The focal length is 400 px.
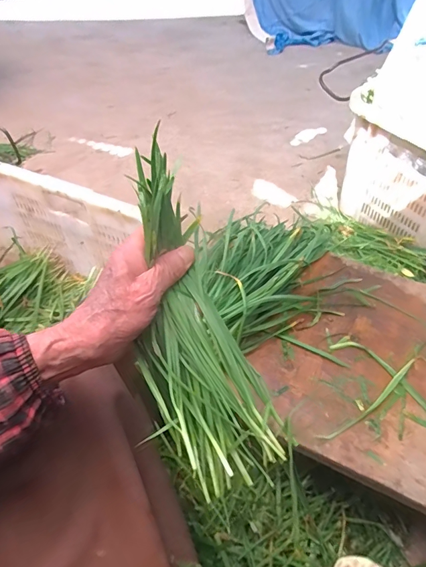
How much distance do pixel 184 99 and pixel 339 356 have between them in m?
1.547

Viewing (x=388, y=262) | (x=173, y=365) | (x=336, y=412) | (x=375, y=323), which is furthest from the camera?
(x=388, y=262)

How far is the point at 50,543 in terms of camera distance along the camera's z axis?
0.362 meters

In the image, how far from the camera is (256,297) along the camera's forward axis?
585 millimetres

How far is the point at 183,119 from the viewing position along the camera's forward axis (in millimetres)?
1644

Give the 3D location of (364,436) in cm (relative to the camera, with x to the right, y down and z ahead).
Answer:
(19.7, 20.0, 51.6)

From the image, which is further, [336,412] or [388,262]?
[388,262]

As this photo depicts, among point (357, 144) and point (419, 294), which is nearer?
point (419, 294)

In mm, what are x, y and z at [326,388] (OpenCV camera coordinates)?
(163, 150, 568)

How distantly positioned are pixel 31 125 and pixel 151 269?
1.790 m

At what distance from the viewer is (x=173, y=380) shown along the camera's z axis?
0.322m

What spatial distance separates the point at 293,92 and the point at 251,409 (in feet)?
5.871

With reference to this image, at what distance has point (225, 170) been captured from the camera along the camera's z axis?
4.586 feet

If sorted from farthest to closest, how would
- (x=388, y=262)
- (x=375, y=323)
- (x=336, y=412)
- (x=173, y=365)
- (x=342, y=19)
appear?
1. (x=342, y=19)
2. (x=388, y=262)
3. (x=375, y=323)
4. (x=336, y=412)
5. (x=173, y=365)

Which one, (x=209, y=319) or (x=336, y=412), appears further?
(x=336, y=412)

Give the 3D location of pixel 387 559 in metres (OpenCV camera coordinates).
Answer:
(0.280, 0.443, 0.637)

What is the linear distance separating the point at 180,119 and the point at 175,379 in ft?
5.014

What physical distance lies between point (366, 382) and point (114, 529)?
378 mm

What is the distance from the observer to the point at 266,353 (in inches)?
23.59

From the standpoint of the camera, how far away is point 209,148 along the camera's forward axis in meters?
1.472

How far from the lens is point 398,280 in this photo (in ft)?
2.276

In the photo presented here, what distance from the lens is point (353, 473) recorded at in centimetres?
49.1

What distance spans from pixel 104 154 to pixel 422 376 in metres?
1.292
